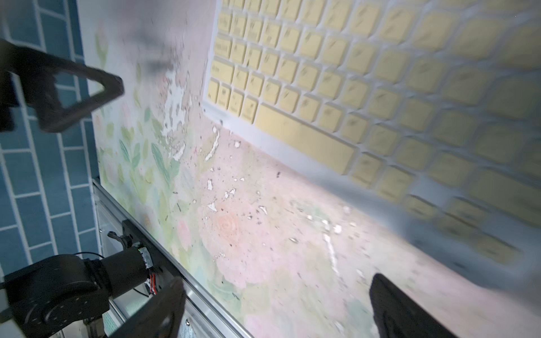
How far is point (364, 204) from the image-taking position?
12.6 cm

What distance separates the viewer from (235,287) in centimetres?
22.2

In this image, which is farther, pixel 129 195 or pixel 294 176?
pixel 129 195

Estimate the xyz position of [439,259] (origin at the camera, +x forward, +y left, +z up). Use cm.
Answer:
(10.8, -9.5, -4.5)

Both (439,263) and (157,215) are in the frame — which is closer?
(439,263)

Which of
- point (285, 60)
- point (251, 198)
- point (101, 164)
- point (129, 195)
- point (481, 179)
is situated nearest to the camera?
point (481, 179)

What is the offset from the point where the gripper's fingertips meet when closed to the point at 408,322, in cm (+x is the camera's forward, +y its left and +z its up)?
(-2.8, -4.8, 0.2)

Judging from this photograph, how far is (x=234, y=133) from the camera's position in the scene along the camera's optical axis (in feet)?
0.602

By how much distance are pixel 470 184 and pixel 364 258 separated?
7.1 centimetres

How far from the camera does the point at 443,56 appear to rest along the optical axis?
94 mm

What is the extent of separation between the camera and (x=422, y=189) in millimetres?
107

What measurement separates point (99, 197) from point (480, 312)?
0.675 meters

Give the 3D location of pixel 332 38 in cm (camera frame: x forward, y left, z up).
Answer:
(12.1, -3.8, 8.1)

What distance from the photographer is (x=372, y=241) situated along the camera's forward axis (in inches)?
4.99

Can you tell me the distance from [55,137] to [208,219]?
455 mm

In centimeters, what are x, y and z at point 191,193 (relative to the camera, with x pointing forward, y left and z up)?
(24.2, 10.3, -2.2)

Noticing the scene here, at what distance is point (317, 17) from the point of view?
0.124 m

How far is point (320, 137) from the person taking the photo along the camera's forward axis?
135mm

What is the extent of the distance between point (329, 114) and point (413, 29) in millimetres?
56

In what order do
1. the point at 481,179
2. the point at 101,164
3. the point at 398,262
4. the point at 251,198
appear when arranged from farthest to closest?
1. the point at 101,164
2. the point at 251,198
3. the point at 398,262
4. the point at 481,179

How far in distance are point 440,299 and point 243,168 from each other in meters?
0.163

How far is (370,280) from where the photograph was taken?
132 millimetres

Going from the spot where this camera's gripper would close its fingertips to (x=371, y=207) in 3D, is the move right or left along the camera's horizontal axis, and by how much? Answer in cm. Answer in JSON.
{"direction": "right", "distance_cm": 6.4}

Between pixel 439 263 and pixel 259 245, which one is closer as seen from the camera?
pixel 439 263

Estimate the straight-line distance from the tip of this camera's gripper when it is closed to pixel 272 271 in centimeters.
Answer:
9.6

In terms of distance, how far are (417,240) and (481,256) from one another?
0.027 metres

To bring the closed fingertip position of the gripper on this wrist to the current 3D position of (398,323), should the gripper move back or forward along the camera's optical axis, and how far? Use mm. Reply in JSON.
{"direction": "back", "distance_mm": 22}
